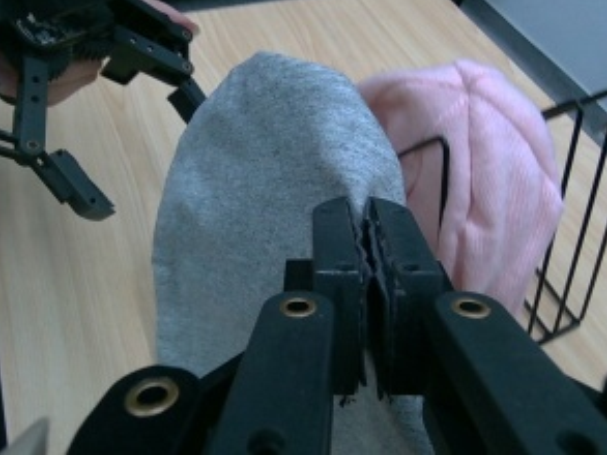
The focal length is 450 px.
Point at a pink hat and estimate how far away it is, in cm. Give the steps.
Position in the image: (454, 102)
Endpoints: (435, 66), (527, 283)
Size in the image = √((527 − 435)² + (283 − 66)²) = 236 px
Real size ≈ 12.7 cm
Distance = focal length × real size ÷ size in the image = 450 × 12.7 ÷ 236 = 24.2 cm
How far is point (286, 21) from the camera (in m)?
0.557
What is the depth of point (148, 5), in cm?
26.3
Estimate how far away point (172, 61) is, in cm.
27.1
